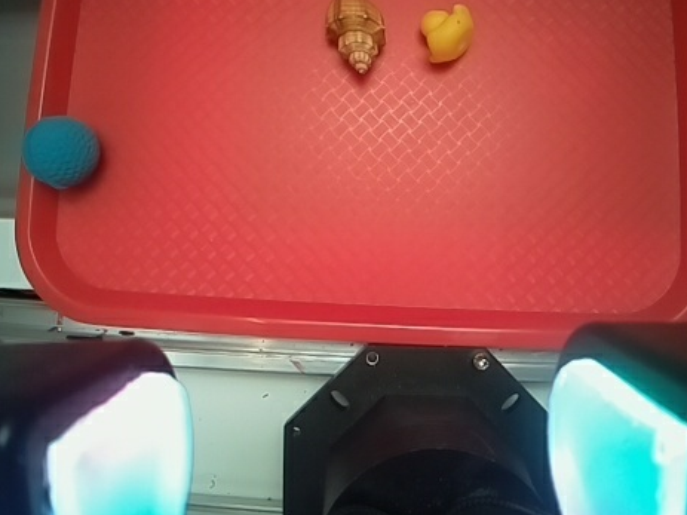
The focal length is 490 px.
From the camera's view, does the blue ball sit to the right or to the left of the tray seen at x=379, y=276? Left.
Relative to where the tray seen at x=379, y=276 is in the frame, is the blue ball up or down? Up.
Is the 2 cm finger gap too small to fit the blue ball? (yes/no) Yes.
